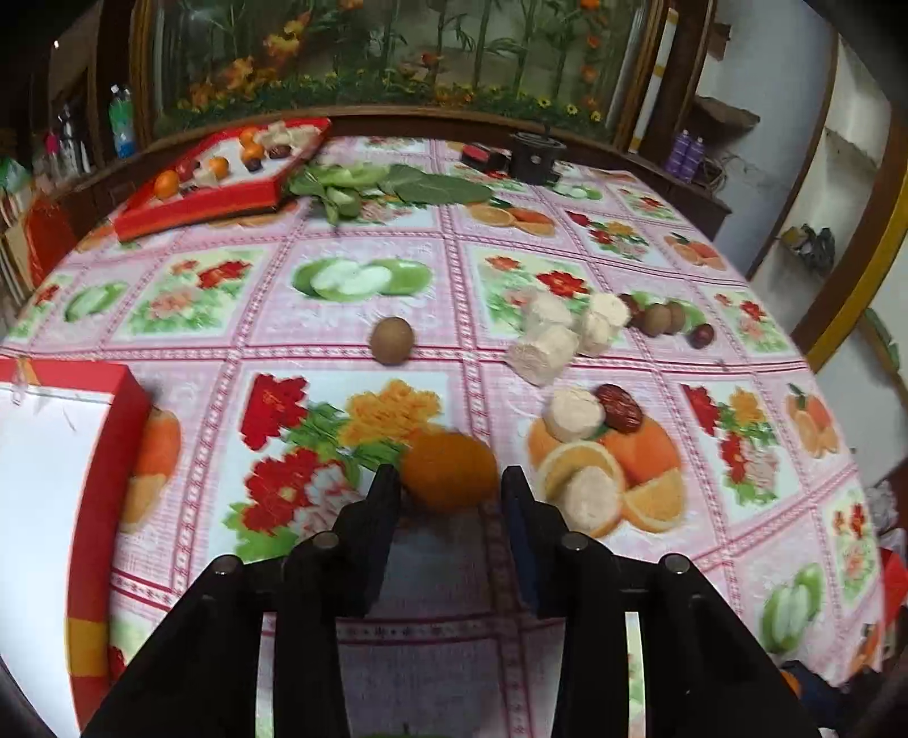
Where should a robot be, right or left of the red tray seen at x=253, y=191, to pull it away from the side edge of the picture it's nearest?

right

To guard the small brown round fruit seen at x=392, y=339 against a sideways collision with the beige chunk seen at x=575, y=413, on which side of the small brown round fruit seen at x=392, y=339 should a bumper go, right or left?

right

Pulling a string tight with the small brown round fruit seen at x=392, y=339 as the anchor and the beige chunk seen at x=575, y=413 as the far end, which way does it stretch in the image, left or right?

right

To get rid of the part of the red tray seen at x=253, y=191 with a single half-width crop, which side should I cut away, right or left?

left

